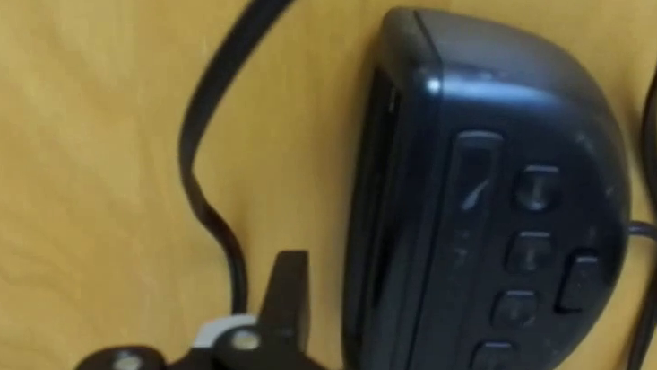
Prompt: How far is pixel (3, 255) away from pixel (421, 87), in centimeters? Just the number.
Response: 14.1

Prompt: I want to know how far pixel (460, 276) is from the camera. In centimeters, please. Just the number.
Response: 15.1

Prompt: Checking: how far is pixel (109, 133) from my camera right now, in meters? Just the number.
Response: 0.184

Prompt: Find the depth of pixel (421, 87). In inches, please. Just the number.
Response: 5.4

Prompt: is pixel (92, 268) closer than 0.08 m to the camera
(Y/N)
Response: N

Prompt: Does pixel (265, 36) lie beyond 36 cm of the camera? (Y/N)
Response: N

